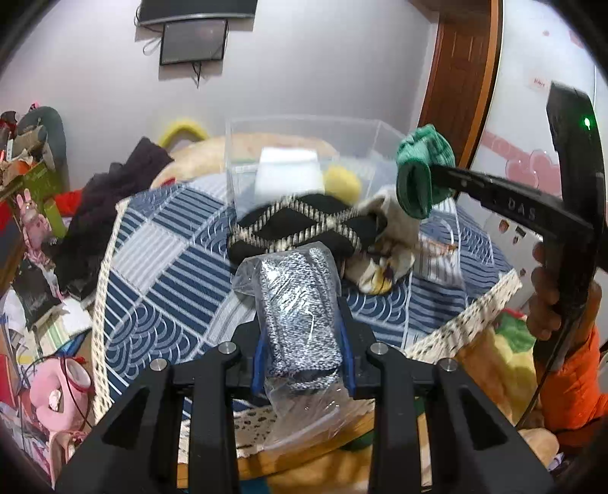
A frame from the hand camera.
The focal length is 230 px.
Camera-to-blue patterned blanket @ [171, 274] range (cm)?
18.9
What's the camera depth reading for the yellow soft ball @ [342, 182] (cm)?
23.9
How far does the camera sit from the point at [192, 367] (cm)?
6.9
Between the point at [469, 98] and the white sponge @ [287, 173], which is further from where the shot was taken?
point at [469, 98]
